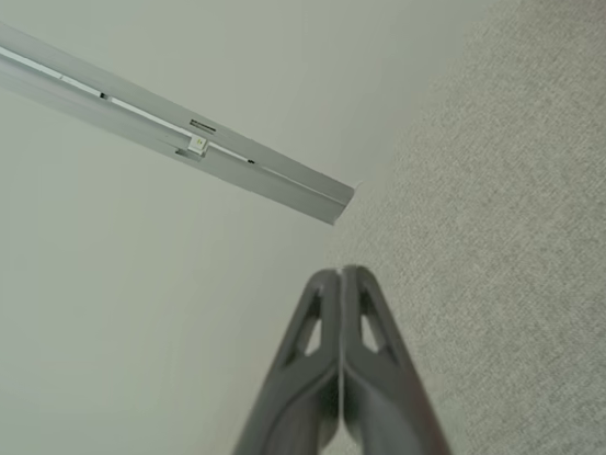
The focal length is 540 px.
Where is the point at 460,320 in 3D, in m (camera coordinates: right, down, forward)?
(0.075, 0.045, 0.254)

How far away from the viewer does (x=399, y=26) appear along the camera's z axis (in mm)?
725

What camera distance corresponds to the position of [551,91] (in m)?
0.260

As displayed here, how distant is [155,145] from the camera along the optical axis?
80.1 centimetres

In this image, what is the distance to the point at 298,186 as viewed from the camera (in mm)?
846

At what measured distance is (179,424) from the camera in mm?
1112

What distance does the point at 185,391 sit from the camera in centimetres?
106.2

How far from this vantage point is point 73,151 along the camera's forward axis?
2.635 feet

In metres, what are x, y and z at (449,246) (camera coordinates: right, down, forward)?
(0.078, 0.010, 0.286)

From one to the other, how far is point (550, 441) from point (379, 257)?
0.600 feet

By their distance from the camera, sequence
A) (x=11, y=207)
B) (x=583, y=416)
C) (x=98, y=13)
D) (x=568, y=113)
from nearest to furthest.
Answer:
(x=583, y=416)
(x=568, y=113)
(x=98, y=13)
(x=11, y=207)

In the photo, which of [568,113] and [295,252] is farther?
[295,252]

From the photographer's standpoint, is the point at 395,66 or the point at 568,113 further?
the point at 395,66

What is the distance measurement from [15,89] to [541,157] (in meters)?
0.728

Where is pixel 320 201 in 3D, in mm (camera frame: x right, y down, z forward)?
(28, -40, 862)

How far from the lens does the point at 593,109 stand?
0.228 metres

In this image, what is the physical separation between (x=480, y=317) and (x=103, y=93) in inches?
26.35

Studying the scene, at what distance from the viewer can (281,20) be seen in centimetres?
71.9

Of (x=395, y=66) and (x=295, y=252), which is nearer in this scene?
(x=395, y=66)

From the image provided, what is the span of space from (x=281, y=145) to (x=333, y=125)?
0.273 ft

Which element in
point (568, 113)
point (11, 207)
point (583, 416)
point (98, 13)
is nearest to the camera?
point (583, 416)

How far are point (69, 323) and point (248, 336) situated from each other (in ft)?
1.035

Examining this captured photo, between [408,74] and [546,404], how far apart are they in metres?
0.634
